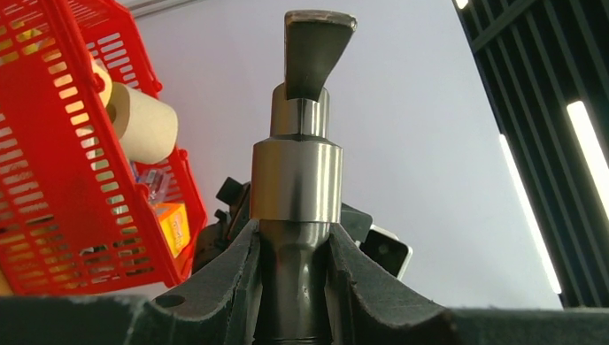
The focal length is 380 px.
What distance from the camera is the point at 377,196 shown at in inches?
33.86

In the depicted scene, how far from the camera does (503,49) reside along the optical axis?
268.5 cm

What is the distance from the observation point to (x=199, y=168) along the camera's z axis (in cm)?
84.5

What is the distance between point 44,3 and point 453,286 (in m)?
0.881

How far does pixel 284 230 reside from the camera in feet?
0.380

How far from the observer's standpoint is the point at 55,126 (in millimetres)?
475

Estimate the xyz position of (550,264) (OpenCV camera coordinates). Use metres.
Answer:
(1.821, 0.681, 2.832)

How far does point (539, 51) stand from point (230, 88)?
7.809 feet

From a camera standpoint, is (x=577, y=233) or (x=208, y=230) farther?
(x=577, y=233)

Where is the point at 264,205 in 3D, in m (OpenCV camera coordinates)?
(-0.013, 0.010, 0.119)

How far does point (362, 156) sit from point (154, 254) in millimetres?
506

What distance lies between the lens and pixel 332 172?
4.81 inches

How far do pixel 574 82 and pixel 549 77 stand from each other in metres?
0.303

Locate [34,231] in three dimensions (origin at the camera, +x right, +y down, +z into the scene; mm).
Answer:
(-370, 80, 510)

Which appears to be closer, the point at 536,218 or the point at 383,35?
the point at 383,35

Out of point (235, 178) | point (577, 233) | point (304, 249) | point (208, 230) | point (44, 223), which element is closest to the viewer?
point (304, 249)

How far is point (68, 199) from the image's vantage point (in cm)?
49.9

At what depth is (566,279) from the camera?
106.17 inches

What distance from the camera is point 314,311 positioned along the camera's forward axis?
0.113 metres

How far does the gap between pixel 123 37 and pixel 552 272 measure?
3.188 m

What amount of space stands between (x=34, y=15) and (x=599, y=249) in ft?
9.460

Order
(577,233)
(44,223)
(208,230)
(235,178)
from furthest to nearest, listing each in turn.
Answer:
1. (577,233)
2. (235,178)
3. (44,223)
4. (208,230)
